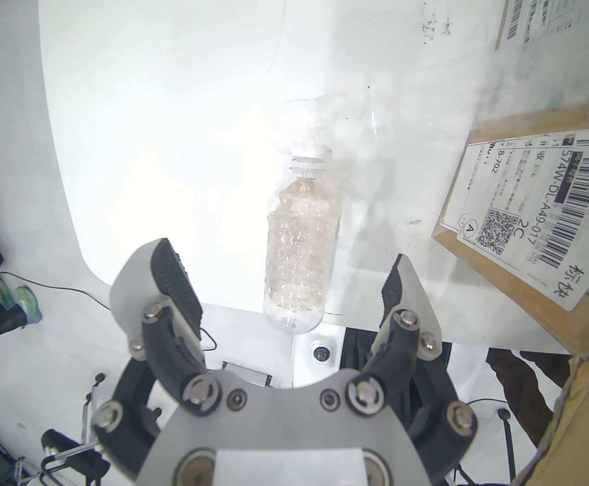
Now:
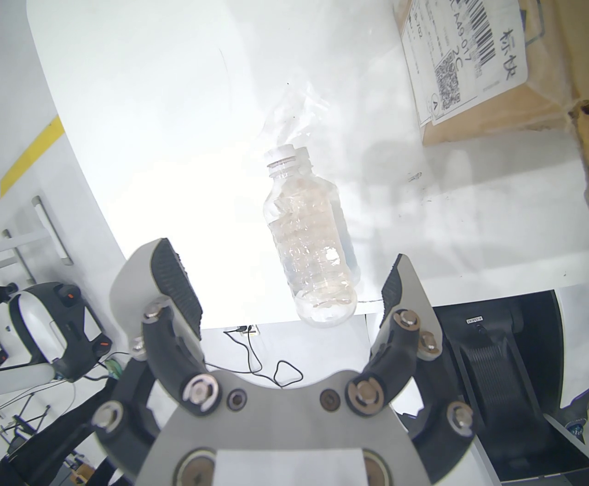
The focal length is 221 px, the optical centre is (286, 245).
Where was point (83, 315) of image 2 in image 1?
out of view
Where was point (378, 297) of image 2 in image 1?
[337, 310]
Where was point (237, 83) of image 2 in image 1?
[290, 47]
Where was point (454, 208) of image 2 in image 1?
[429, 260]
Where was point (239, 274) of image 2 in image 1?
[208, 247]
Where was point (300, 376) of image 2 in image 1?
[214, 344]
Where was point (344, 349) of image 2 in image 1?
[265, 330]
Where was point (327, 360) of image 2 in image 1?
[246, 336]
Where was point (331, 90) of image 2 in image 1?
[381, 108]
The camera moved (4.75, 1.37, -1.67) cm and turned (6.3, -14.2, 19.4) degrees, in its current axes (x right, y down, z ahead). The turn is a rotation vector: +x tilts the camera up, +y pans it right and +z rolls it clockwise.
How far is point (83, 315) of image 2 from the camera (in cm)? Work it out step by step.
Same point in image 1: out of view, so can't triangulate
Estimated depth ≈ 142.8 cm
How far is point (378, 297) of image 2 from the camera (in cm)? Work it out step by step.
Same point in image 1: (337, 310)
Lens distortion: small
Without the rotation = (337, 310) rotated by (-6.3, 14.2, -19.4) degrees = (429, 312)
Parallax in x = 429 − 378 = 51 px
Pixels from centre = 429 − 286 = 143 px
Depth = (focal length × move right − pixels from centre × move ahead) / parallax = (221 × 4.75 − 143 × (-1.67)) / 51 = (1049.75 − (-238.81)) / 51 = 1288.56 / 51 = 25.3 cm
